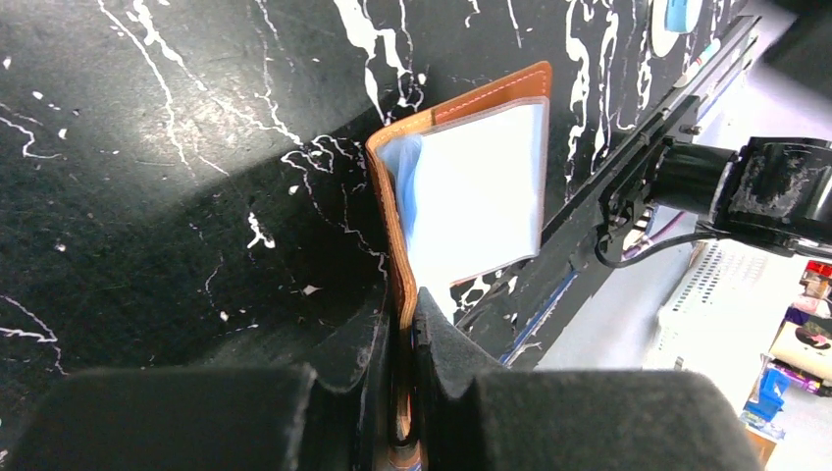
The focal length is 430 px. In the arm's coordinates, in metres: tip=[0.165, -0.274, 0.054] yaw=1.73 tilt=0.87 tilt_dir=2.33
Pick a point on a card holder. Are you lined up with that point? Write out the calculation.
Card holder: at (527, 83)
Going straight down, the gripper lands at: (336, 254)
Offset right in the image: about 0.077 m
Offset up in the image: about 0.064 m
Image right, in the arm's axes = (cos(yaw), sin(yaw)) = (cos(1.73), sin(1.73)) = (-0.159, 0.987)
Image up, in the arm's axes = (-sin(yaw), cos(yaw)) = (-0.987, -0.159)
Move = offset right * image right + offset up * image up = 0.077 * (-0.159, 0.987) + 0.064 * (-0.987, -0.159) = (-0.075, 0.066) m
New position = tip + move = (0.165, -0.274) + (-0.075, 0.066) = (0.090, -0.208) m
Length of the move = sqrt((-0.075)^2 + 0.066^2) = 0.100 m
Lined up (within 0.02 m)? 0.100 >= 0.02, so no
